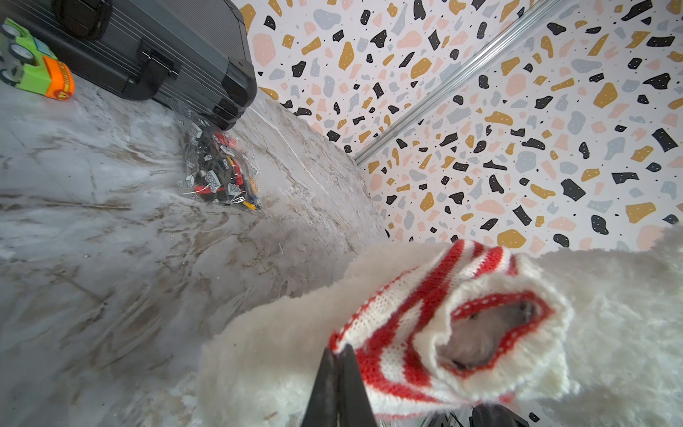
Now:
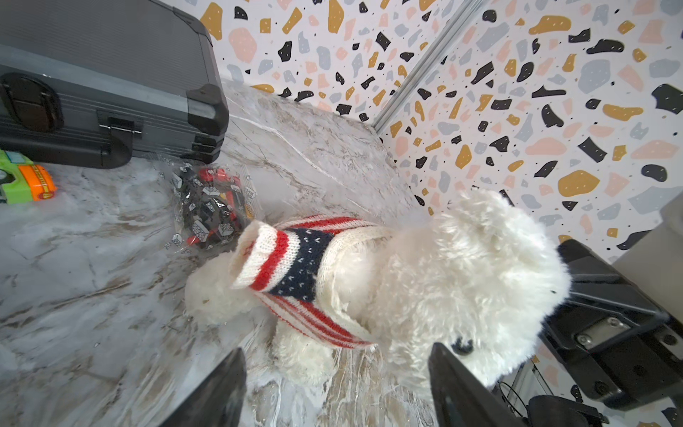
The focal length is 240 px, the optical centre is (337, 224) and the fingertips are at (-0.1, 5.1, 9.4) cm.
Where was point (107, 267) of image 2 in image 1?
[109, 186]
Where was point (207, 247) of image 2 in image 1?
[213, 200]
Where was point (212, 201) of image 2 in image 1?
[227, 159]
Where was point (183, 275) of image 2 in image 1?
[183, 220]
